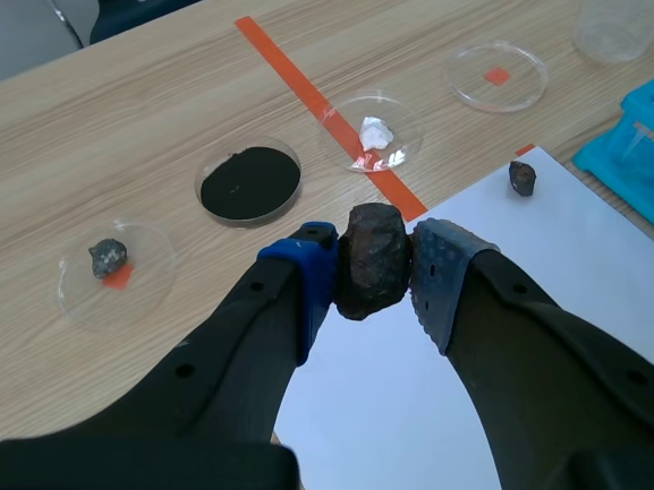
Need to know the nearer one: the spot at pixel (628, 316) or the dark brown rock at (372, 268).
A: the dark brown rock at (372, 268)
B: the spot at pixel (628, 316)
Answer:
A
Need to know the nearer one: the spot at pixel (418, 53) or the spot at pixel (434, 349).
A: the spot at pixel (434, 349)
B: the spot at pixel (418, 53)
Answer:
A
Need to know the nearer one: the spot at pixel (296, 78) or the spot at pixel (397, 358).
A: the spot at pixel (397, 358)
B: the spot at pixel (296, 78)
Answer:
A
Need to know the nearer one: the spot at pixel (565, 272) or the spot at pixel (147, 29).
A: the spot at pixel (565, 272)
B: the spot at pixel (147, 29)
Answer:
A
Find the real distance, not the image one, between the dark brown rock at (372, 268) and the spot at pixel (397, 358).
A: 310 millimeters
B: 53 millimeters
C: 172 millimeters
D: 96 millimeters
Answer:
C
